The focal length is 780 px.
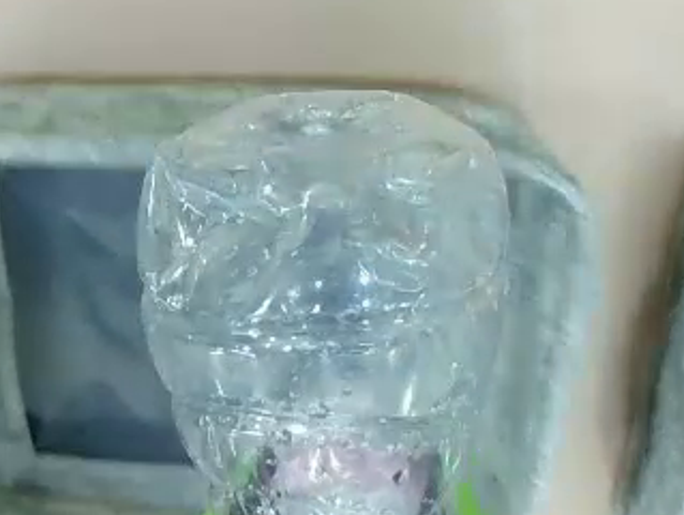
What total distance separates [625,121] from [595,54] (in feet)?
0.104

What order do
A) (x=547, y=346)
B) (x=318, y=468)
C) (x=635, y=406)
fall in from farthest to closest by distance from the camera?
1. (x=635, y=406)
2. (x=547, y=346)
3. (x=318, y=468)

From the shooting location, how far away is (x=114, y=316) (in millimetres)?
356

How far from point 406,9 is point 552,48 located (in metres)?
0.062

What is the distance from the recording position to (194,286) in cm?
11.3

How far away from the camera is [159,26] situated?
0.312 metres

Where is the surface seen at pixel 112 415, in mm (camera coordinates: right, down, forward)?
(-116, 80, 378)

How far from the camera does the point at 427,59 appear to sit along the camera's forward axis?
0.313m

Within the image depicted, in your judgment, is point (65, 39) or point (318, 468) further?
point (65, 39)

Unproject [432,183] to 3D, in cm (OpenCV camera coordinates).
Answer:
(1.4, -1.1, 11.6)

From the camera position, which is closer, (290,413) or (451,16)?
(290,413)

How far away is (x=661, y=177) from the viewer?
325mm

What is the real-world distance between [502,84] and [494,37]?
0.066 feet

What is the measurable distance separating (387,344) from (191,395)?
0.030 meters

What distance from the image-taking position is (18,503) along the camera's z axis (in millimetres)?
382

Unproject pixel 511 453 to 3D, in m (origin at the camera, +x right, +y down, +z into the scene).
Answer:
(0.070, 0.079, 0.307)

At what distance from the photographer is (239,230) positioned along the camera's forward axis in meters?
0.112

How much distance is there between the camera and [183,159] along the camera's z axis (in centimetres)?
11.7

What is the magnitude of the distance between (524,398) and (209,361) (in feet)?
0.676

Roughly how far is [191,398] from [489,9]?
0.240 metres

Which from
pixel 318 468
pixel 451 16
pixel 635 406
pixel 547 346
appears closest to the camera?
pixel 318 468

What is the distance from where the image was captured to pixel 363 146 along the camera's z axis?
0.118 meters

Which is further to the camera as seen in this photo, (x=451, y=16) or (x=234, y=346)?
(x=451, y=16)
